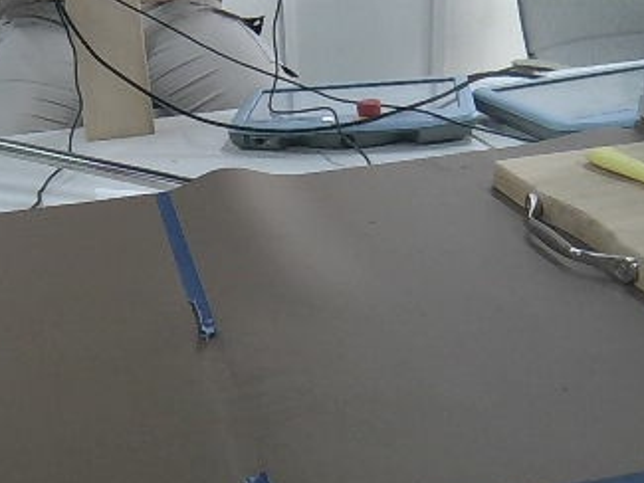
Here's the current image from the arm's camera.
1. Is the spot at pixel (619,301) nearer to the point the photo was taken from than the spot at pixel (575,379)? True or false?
False.
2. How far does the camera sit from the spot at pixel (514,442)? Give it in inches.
13.8 in.
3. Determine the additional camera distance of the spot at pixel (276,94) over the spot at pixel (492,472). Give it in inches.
36.9 in.
